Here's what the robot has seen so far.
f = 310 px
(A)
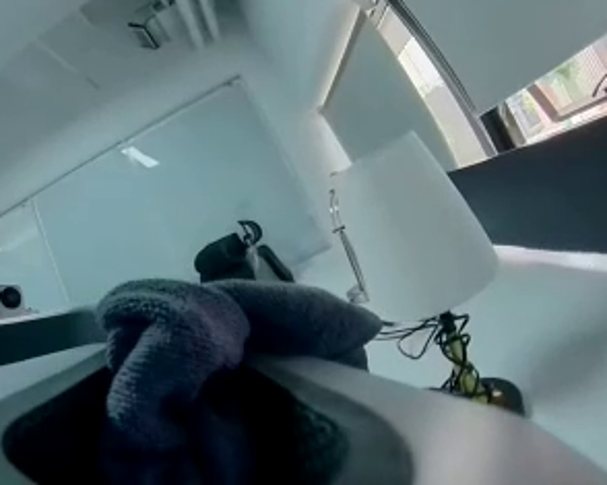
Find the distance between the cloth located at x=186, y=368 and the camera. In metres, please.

0.07 meters

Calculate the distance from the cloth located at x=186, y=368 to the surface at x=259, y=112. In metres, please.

2.92 meters

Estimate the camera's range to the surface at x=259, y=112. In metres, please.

2.71 meters

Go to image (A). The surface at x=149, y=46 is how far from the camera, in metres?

2.47 meters

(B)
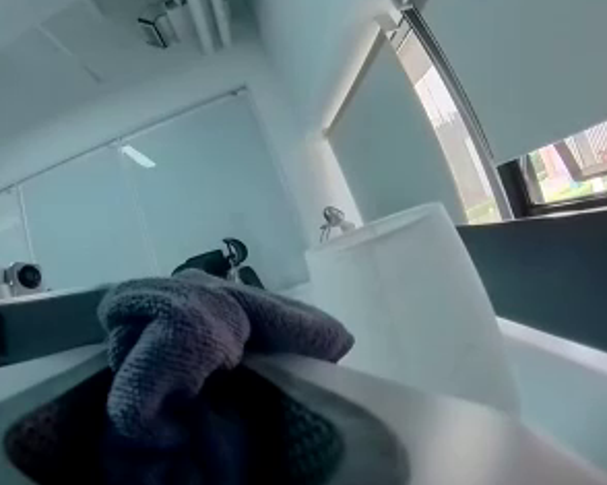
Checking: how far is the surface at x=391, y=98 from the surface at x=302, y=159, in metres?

1.43 meters

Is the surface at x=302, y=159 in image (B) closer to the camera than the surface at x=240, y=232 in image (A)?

no

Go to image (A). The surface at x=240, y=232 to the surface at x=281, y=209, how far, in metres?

0.67 meters

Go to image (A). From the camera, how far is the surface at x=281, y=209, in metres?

2.80 meters

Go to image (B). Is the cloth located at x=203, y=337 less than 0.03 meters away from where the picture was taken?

no

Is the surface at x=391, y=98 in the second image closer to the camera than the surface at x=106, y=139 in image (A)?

yes

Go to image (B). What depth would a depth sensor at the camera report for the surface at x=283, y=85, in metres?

2.57 meters

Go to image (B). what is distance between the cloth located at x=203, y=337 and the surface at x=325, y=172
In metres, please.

2.73 meters

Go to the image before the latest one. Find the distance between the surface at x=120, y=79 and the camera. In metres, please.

2.45 meters

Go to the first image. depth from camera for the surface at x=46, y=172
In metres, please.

2.40 meters

